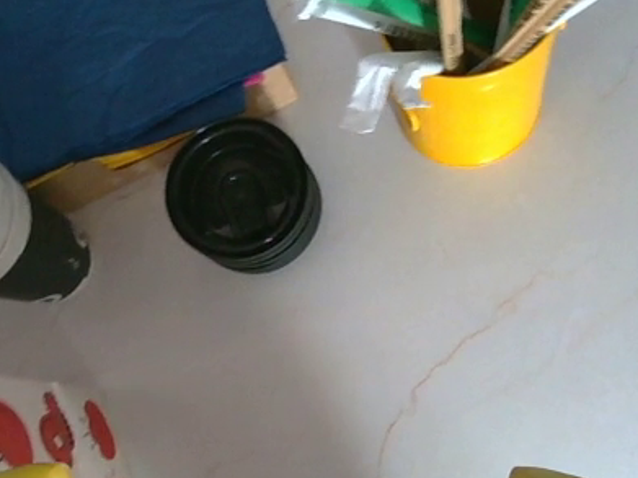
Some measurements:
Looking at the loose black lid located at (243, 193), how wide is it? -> I'd say 3.9 inches.
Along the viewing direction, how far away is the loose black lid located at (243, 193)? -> It's about 15.9 inches away.
